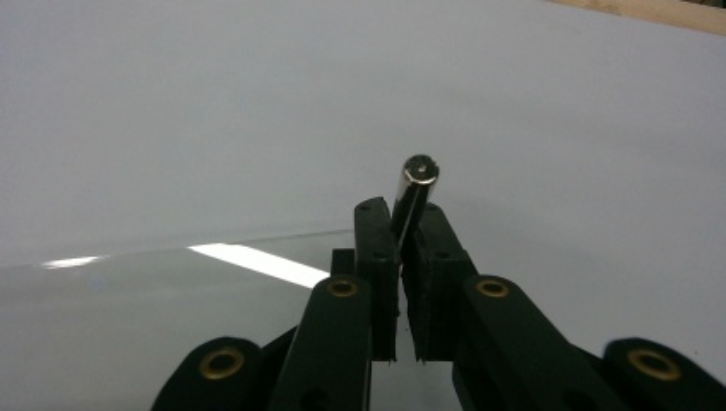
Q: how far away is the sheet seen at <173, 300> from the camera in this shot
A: About 13.0cm.
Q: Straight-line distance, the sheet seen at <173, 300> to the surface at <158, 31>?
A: About 14.5cm.
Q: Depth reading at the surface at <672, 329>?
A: About 12.8cm.
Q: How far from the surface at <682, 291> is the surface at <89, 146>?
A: About 24.2cm.
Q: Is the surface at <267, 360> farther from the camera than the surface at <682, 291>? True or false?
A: False.
